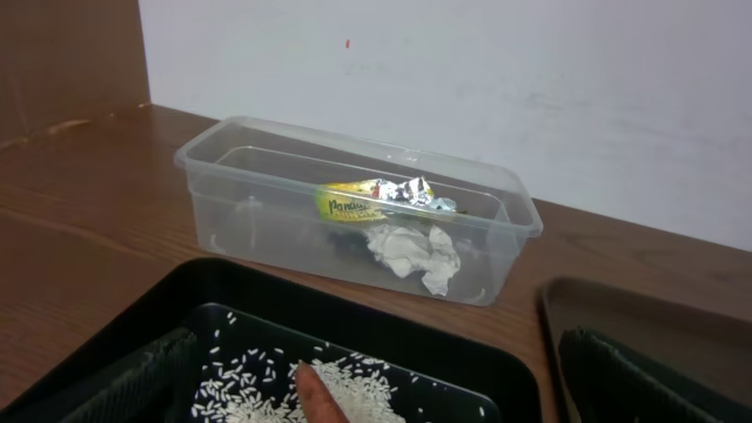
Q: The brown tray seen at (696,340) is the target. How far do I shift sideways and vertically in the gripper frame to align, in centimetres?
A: 31.4 centimetres right / 20.6 centimetres down.
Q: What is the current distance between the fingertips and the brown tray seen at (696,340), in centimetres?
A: 43.1 centimetres.
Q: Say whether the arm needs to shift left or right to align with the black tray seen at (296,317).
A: Left.
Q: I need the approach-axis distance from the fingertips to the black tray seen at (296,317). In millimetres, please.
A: 159 millimetres.
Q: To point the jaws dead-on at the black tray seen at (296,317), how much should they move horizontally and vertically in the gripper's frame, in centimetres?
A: 6.4 centimetres left / 13.2 centimetres down.
